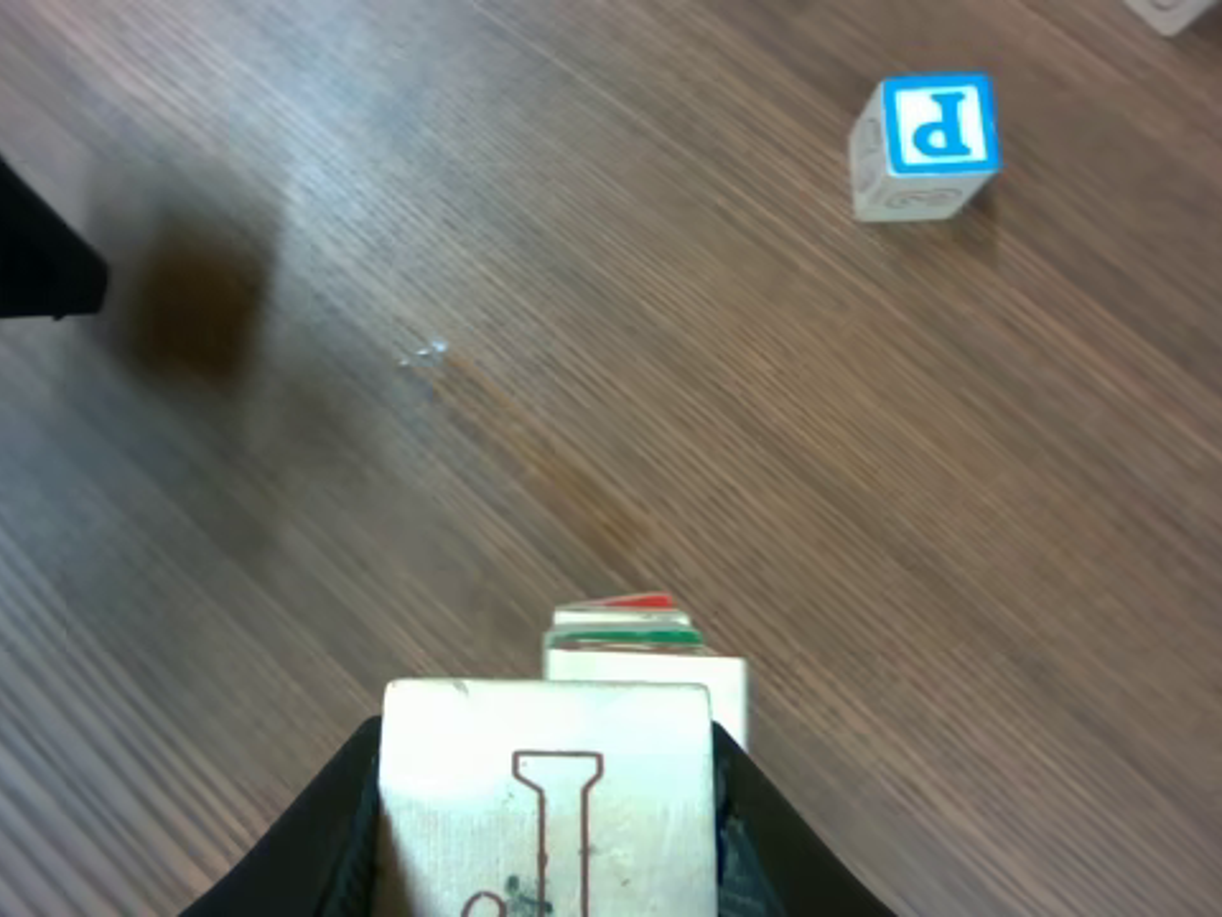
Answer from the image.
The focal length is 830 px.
- true width of the white cube near <925, 156>: 3.9 cm
